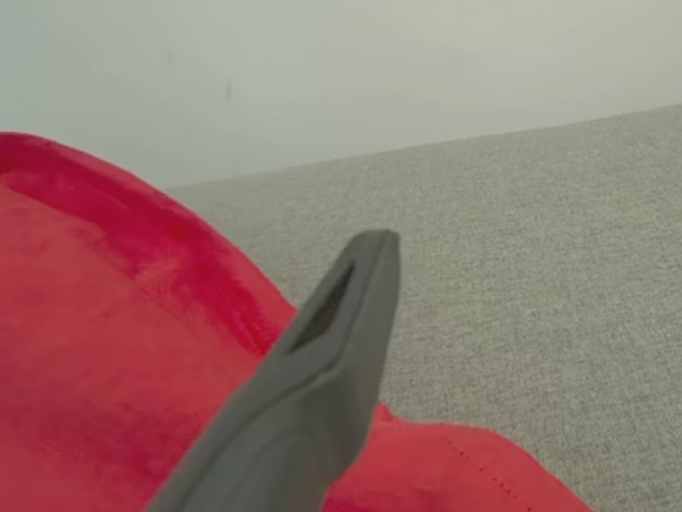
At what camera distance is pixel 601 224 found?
1.053 ft

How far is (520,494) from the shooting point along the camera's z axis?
0.636 feet

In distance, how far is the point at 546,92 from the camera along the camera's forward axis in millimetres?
600

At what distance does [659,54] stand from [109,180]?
0.47 metres

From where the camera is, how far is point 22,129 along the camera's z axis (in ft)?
2.20

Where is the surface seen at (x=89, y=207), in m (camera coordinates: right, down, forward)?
(-0.077, -0.016, 0.273)

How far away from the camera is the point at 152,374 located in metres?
0.24

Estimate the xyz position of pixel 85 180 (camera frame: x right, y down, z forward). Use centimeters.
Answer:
(-7.8, -2.5, 27.4)

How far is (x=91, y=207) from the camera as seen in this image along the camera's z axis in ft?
0.90

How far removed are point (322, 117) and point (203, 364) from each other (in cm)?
42.2

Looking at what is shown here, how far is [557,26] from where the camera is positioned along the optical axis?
573mm

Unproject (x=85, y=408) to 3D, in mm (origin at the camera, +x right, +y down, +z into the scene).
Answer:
(-67, 42, 238)

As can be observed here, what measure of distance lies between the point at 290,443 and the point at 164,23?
580mm

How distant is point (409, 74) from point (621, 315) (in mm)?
386

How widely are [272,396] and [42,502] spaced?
0.17 meters

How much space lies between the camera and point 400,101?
0.62 m

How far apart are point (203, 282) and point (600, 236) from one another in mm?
161

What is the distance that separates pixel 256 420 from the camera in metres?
0.08
